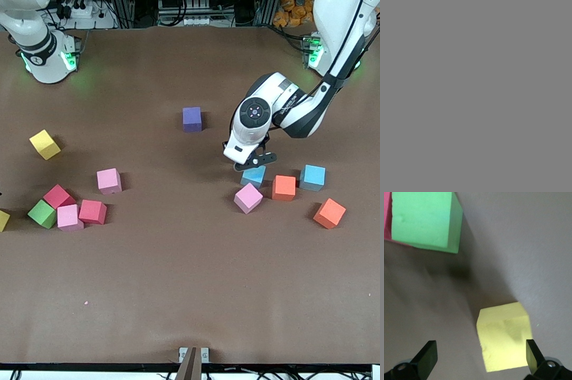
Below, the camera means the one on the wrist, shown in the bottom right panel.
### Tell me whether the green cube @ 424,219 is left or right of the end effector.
left

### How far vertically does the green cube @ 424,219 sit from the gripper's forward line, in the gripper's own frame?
up: 127 millimetres

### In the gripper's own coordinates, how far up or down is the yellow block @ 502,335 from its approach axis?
up: 9 millimetres

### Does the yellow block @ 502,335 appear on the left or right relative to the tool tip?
right

